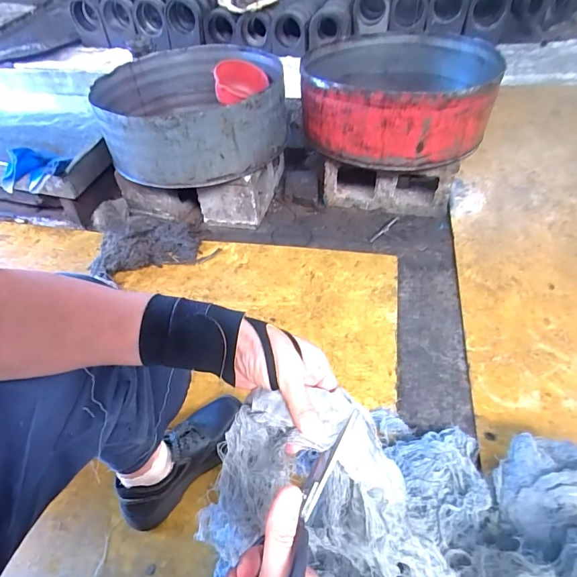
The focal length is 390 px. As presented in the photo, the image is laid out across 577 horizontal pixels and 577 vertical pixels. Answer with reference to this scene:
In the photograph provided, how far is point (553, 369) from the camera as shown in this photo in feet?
2.672

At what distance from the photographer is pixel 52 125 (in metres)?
1.534

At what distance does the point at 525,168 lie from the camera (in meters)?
1.318

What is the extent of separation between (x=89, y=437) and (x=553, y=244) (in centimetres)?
118.1

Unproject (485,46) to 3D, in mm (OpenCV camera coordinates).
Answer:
(573, -704, 1123)

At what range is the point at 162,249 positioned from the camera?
112.9 centimetres

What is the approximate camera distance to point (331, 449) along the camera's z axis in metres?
0.308

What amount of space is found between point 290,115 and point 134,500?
1456mm

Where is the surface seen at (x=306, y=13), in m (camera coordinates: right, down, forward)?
(0.106, -1.647, 2.307)

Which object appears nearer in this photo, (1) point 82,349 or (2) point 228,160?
(1) point 82,349

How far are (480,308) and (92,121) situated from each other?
1528 millimetres

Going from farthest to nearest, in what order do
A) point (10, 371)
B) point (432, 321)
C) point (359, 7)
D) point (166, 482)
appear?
point (359, 7)
point (432, 321)
point (166, 482)
point (10, 371)

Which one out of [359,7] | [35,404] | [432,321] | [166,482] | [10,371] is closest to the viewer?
[10,371]

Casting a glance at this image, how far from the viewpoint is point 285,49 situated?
2.388 meters

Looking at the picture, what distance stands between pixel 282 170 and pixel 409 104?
572 millimetres

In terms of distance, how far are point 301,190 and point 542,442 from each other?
3.019ft

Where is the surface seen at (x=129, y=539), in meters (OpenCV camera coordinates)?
(-0.268, 0.424, 0.651)

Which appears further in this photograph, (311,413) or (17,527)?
(17,527)

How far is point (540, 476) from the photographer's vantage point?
0.586 m

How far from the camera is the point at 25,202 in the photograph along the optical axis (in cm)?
124.7

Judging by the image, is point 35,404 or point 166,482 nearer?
point 35,404

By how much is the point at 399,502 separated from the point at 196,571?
406mm

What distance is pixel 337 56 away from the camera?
1.263 m
